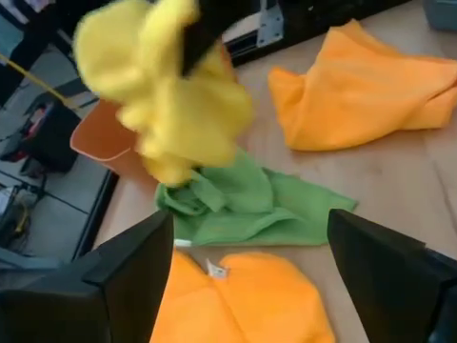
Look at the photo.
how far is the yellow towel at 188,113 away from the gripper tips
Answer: 148 mm.
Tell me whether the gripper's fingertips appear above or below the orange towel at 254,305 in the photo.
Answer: Above.
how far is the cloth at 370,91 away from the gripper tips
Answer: 330 mm.
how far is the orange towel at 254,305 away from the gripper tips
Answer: 222 mm.
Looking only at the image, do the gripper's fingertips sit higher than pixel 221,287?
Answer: Yes.
